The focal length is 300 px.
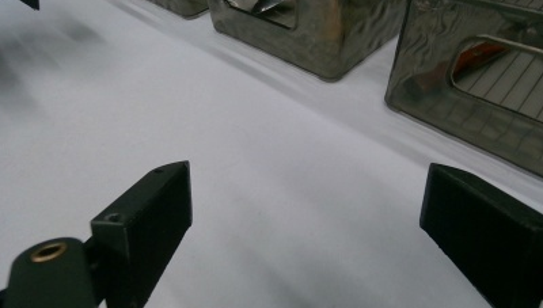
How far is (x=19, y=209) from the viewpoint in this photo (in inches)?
6.80

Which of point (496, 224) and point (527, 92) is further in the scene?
point (527, 92)

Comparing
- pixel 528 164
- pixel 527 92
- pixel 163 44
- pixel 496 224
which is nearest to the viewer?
pixel 496 224

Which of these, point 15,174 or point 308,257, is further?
point 15,174

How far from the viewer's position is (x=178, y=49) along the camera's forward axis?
0.273 metres

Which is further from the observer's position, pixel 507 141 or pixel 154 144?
pixel 154 144

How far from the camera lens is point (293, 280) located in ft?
0.429

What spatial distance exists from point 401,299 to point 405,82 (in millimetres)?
121

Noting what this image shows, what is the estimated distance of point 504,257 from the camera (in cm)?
6.6

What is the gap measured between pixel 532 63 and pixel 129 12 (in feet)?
1.271

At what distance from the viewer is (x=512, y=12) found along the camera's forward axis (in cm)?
11.9

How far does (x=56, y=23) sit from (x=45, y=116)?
6.98 inches

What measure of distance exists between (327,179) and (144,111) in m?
0.144

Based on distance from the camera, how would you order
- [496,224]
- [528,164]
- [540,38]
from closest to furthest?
[496,224] → [540,38] → [528,164]

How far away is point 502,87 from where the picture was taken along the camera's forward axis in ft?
0.645

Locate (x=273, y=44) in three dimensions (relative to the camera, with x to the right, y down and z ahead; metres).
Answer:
(0.002, -0.088, 0.236)

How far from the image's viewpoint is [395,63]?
0.175 m

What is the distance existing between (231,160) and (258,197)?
0.032m

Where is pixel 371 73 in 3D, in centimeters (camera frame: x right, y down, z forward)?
(7.5, -6.0, 22.1)

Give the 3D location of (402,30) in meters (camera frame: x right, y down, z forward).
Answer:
(0.072, -0.068, 0.161)

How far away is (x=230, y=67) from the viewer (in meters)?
0.245

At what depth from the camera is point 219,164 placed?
0.179 m

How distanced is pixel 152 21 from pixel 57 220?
0.237 metres
